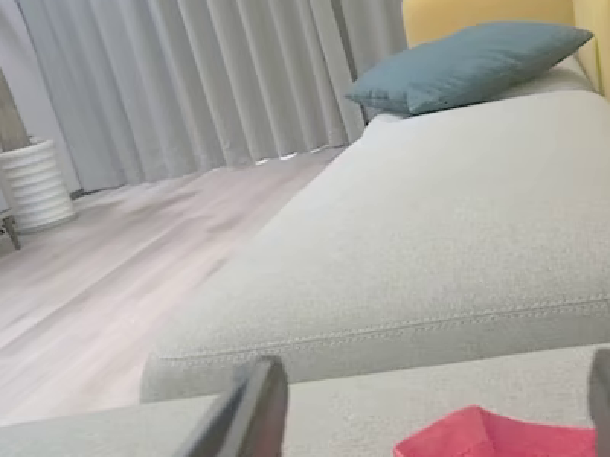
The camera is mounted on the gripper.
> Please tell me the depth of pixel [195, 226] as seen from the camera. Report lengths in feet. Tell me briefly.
About 9.4ft from the camera.
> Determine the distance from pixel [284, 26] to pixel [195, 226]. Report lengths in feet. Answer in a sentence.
They're about 4.6ft apart.
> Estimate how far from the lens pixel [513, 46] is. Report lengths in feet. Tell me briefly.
Depth: 5.6ft.
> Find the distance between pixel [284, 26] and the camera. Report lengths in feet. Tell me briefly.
About 12.6ft from the camera.
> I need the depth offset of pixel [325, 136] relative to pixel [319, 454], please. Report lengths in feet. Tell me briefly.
About 11.7ft.
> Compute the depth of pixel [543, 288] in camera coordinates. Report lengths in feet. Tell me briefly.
Close to 2.0ft.
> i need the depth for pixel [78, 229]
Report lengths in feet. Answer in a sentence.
The depth is 11.2ft.
